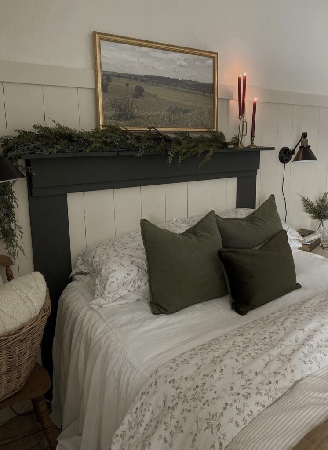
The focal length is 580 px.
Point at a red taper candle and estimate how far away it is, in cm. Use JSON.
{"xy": [244, 92], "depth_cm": 336.2}
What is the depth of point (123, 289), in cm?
275.8
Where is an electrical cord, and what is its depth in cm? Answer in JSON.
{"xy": [284, 194], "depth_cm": 393.1}
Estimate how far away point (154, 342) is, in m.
2.480
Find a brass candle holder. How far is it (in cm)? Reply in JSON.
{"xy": [242, 131], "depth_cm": 346.3}
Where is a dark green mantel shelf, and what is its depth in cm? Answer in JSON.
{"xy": [127, 154], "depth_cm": 299.5}
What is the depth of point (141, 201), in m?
3.206
